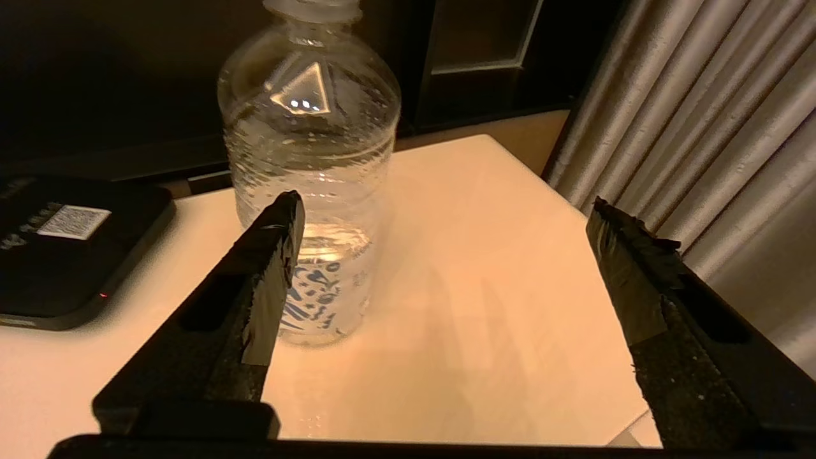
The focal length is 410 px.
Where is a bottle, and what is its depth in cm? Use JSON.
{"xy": [312, 159], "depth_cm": 14.5}
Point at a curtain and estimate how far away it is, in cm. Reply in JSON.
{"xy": [700, 115], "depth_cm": 57.1}
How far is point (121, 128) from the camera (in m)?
0.38
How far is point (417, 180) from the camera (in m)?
0.37
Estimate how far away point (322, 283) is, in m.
0.18
